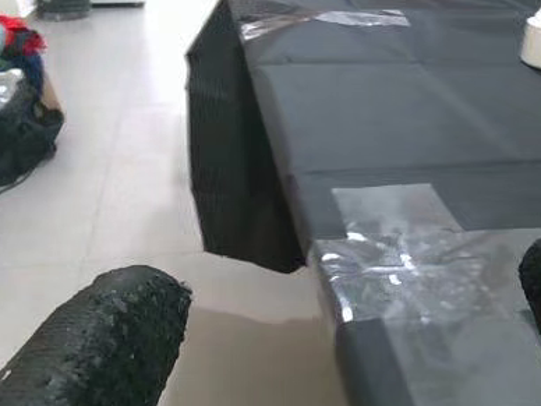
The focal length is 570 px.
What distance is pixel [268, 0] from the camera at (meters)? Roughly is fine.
0.70m
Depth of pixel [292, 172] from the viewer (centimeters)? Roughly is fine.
32cm
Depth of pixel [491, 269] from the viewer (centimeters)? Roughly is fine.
24cm
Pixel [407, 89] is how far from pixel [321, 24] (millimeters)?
203mm
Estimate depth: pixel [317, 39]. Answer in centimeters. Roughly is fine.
55cm
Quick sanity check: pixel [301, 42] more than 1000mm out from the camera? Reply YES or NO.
NO
